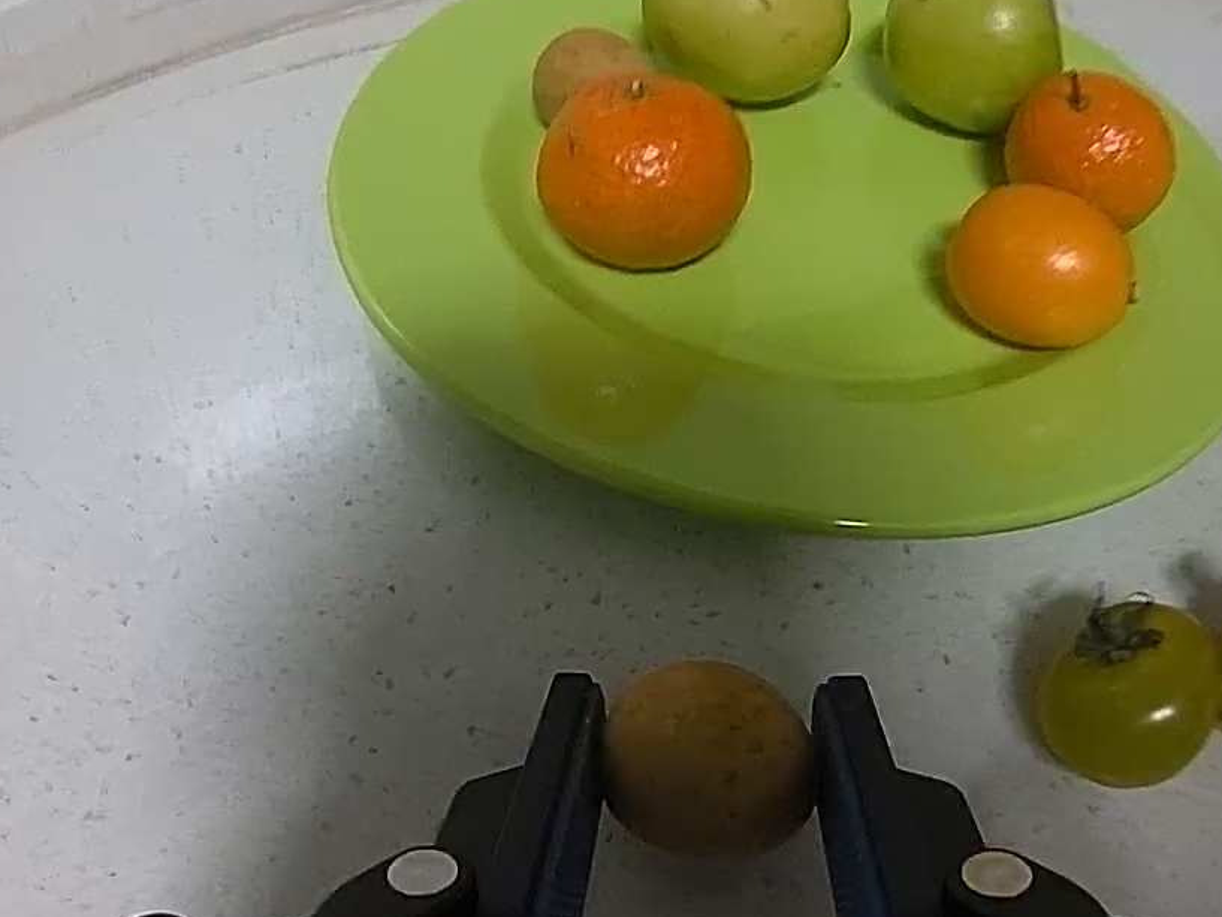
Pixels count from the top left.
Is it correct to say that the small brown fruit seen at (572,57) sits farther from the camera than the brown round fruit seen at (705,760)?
yes

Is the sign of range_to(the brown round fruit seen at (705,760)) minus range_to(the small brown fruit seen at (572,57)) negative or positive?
negative

